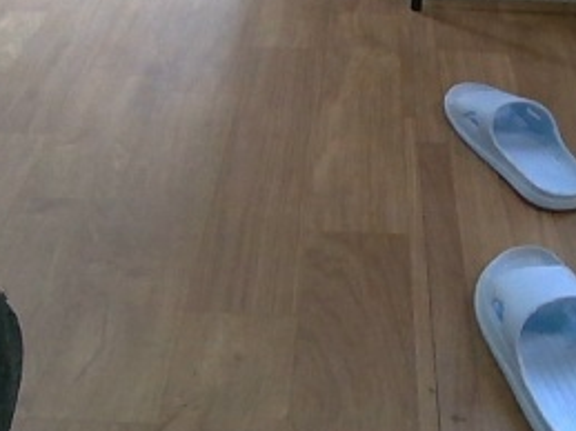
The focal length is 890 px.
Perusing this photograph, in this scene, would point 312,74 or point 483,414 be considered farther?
point 312,74

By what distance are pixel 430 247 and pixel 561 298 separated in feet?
0.545

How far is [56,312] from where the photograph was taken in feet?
2.718

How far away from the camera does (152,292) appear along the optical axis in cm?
84.9

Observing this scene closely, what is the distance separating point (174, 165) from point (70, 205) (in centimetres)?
12.9

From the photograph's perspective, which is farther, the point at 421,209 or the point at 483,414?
the point at 421,209

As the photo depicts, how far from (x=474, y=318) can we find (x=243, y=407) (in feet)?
0.760

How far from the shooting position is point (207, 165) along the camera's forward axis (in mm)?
1020

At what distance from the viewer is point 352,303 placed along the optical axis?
2.757ft

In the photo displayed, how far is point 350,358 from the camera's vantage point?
784 millimetres

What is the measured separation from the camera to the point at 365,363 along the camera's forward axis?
0.779 m

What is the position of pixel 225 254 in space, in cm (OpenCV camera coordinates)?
(-6.2, 3.8, 89.5)

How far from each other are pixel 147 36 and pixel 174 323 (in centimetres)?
60.8

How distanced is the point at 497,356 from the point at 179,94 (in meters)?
0.572

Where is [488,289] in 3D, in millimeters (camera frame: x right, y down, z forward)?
(181, 66, 811)

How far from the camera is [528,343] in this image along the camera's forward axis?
2.502ft

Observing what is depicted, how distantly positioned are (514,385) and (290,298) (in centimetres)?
21.8

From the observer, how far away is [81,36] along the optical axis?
129.7cm

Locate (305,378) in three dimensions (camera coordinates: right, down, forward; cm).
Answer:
(1.5, 13.7, 76.5)

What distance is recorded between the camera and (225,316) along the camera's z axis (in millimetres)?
823
